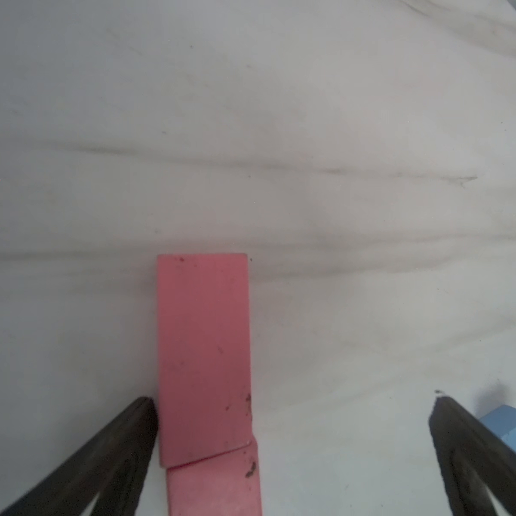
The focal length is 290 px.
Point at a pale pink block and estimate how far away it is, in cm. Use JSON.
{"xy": [214, 486], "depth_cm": 9.1}
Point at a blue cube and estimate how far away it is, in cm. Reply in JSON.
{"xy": [506, 422], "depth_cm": 15.8}
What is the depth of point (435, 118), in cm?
15.9
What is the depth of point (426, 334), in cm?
14.9
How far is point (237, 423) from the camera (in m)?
0.094
